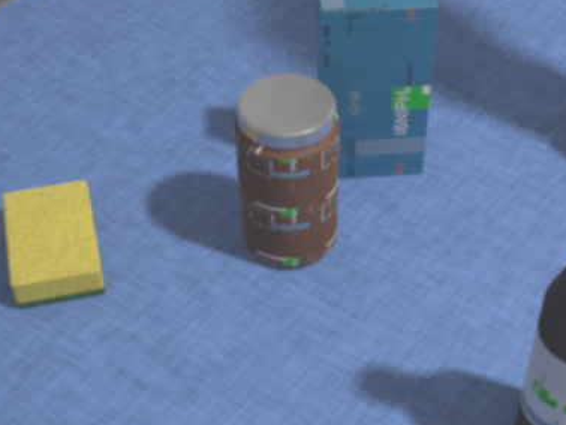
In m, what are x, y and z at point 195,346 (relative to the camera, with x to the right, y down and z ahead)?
(-0.064, 0.098, 0.812)

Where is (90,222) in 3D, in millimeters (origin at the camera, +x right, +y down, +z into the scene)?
(-147, 8, 864)

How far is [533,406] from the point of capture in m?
0.697

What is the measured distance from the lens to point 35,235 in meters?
0.855

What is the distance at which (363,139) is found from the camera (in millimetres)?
906

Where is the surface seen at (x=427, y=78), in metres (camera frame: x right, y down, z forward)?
(0.113, -0.104, 0.866)

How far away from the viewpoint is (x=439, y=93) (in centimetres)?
101.3

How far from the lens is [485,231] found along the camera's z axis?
2.914ft

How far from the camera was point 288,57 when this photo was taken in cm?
105.5

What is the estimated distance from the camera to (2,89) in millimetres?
1029

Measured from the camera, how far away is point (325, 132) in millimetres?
783

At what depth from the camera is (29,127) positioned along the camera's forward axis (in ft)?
3.246
